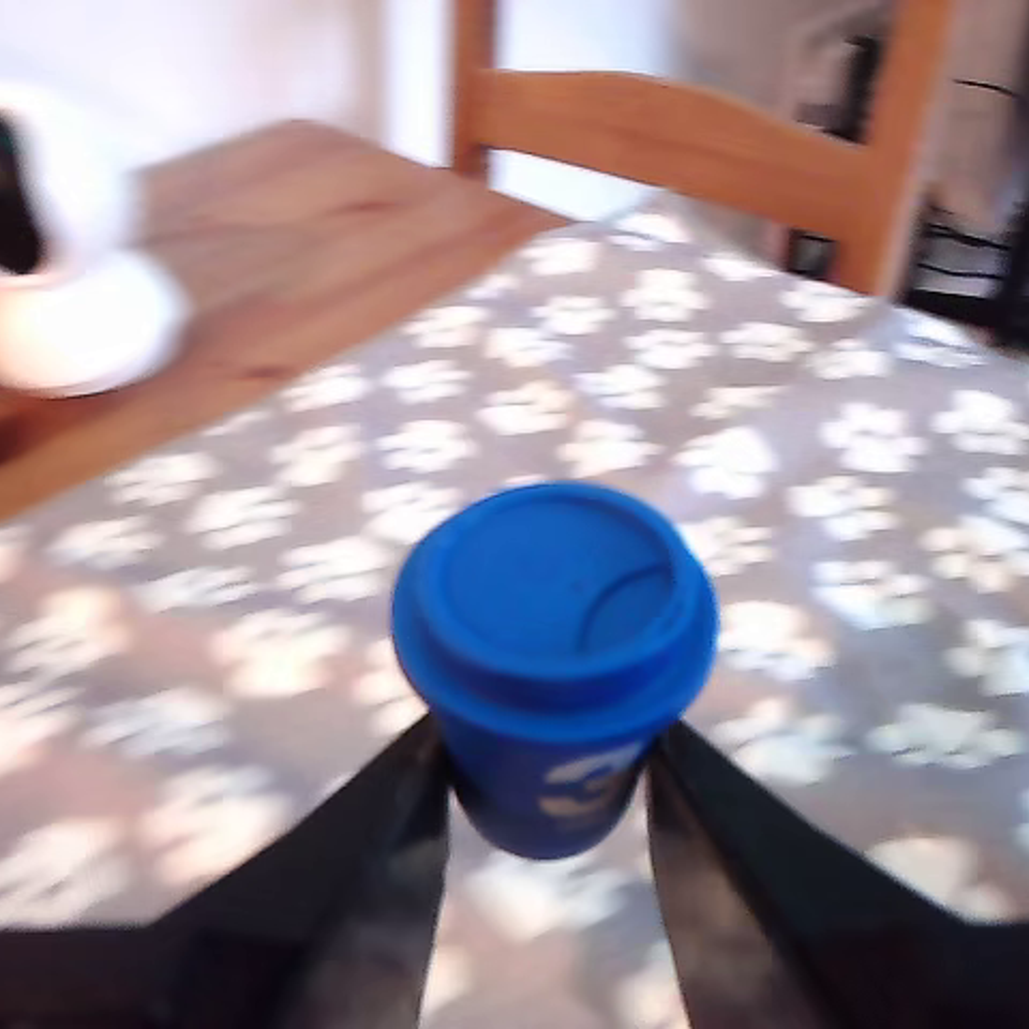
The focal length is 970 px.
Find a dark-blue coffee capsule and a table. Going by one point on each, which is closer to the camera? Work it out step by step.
Dark-blue coffee capsule: pixel (552, 654), depth ≈ 9.6 cm
Table: pixel (886, 472), depth ≈ 35.7 cm
Depths: 9.6 < 35.7
Answer: dark-blue coffee capsule
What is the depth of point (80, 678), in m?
0.306
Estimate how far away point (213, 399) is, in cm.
43.0
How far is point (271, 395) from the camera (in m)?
0.428
